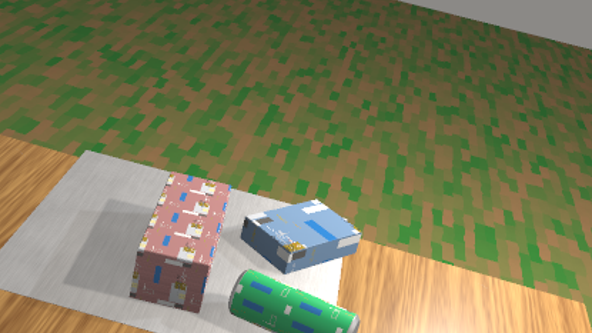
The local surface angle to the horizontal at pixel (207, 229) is 0 deg.
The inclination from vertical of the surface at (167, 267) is 0 deg.
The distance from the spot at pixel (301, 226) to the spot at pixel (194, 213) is 0.16 m.
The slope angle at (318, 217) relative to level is 0 deg.
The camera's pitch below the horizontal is 25 deg.
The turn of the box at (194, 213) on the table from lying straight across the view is 87 deg.
